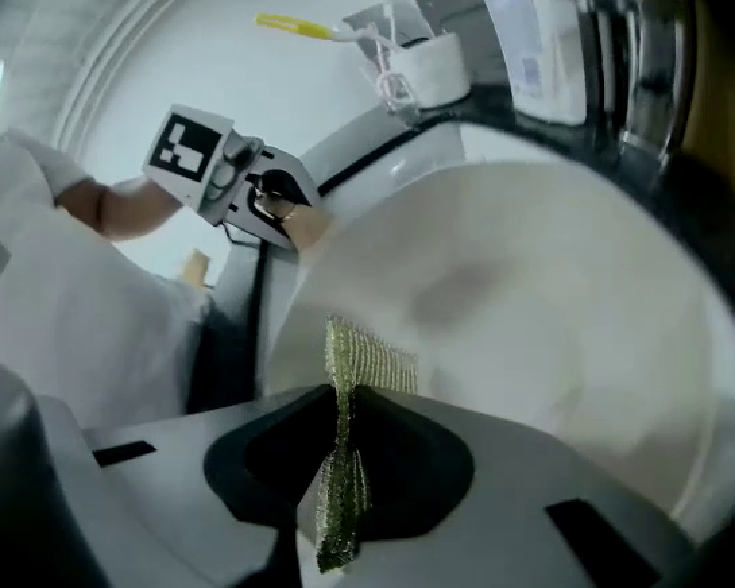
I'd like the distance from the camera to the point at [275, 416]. Estimated at 6.7 cm.
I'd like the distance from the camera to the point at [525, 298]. Estimated at 16.3 cm.
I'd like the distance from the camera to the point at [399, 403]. Estimated at 8.6 cm.
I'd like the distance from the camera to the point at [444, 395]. Estimated at 16.4 cm.
